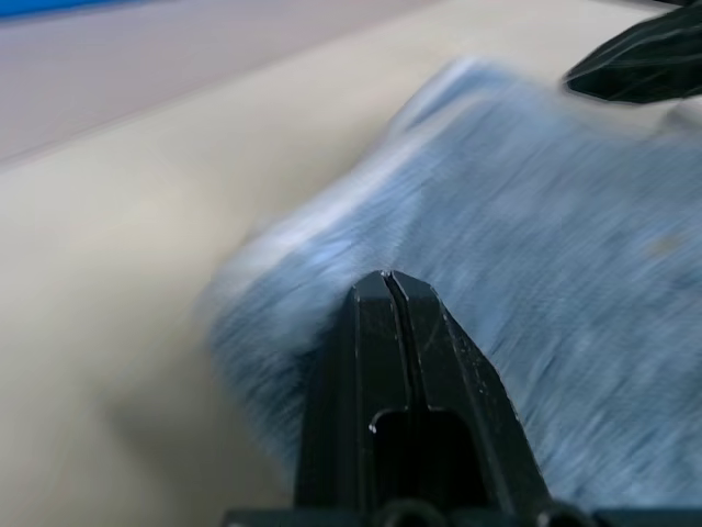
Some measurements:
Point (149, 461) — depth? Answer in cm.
8.3 cm
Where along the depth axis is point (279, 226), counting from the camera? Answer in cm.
10.4 cm
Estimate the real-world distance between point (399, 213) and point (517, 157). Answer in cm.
4.8 cm
